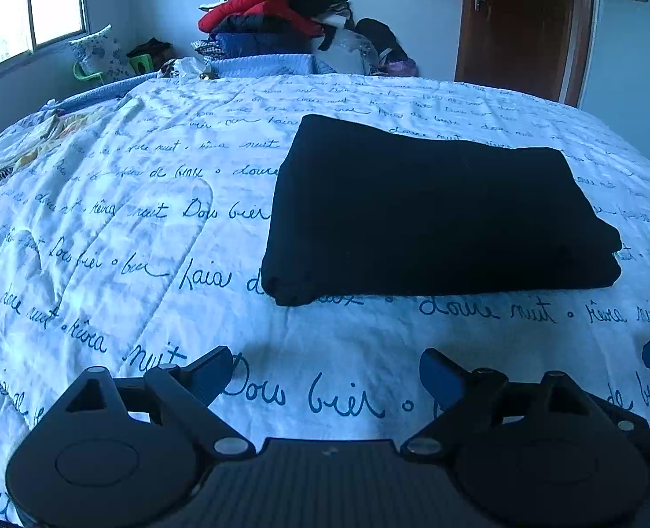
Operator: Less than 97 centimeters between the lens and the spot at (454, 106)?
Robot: yes
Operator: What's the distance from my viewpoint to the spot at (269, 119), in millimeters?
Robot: 419 millimeters
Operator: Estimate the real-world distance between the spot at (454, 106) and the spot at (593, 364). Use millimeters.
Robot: 478 millimeters
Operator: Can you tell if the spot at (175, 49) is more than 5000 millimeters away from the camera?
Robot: no
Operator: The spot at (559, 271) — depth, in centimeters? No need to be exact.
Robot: 19 centimeters
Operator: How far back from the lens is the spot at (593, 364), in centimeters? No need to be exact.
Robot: 15 centimeters
